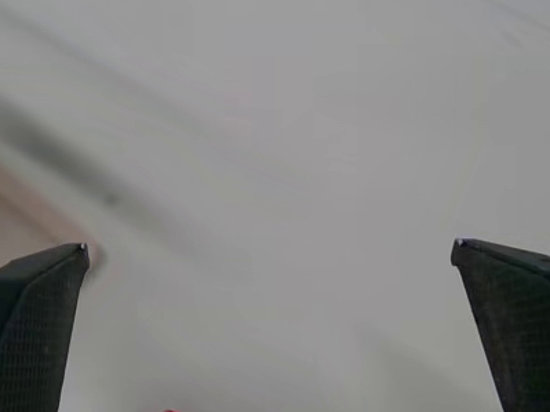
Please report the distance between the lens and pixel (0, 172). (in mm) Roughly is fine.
The camera is 203 millimetres from pixel (0, 172).
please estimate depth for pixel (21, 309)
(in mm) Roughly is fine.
Approximately 70 millimetres.
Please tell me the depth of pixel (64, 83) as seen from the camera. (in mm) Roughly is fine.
I'd say 233 millimetres.
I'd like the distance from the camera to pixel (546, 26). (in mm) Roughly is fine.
Close to 298 millimetres.
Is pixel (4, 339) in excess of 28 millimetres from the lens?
yes
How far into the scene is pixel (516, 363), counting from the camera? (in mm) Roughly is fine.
Approximately 87 millimetres.
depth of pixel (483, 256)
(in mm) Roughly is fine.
Somewhere near 97 millimetres.
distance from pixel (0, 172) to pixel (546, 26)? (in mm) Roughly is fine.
Best guess: 278 millimetres.
